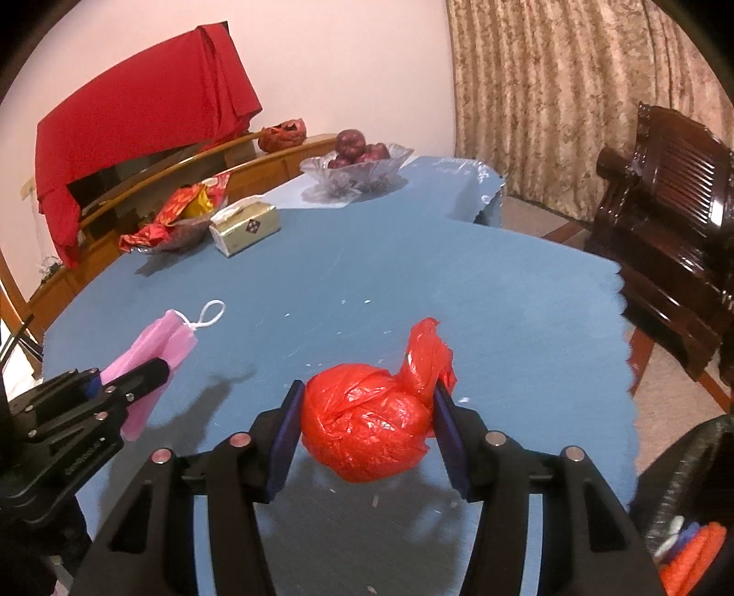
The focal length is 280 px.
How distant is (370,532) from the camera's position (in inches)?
5.41

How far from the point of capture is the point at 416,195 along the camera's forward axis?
554mm

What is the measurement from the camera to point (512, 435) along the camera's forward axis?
0.17 m

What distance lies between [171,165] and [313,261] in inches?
48.14

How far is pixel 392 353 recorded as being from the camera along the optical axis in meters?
0.25

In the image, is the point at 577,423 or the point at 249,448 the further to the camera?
the point at 577,423

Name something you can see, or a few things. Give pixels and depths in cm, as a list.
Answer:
- knotted red plastic bag (367, 431): 9.6 cm

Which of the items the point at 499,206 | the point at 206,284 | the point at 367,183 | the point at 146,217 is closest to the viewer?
the point at 206,284

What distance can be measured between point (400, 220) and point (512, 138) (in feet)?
6.34

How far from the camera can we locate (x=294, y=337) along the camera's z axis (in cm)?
28.0

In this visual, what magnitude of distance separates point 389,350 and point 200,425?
0.621 ft

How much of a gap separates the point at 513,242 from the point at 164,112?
1.43 metres

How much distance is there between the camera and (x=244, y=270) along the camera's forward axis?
1.348ft

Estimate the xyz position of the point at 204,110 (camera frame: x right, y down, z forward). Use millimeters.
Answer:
(-724, -905, 857)

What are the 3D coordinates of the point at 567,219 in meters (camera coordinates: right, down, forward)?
(1.384, -0.646, 1.511)

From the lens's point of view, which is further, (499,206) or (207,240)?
(499,206)

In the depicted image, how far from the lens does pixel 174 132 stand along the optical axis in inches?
33.54

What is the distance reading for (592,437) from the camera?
15.1cm
